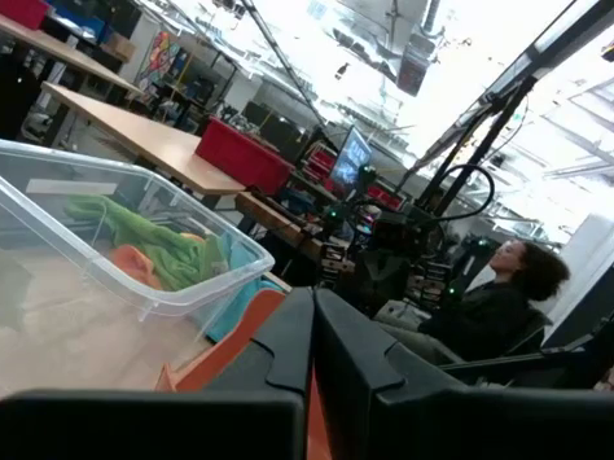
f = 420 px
- TCP advance needed to reach the green cloth seen at <189, 259>: 30.9 cm
- hand lateral shift for the green cloth seen at <189, 259>: left: 10.3 cm
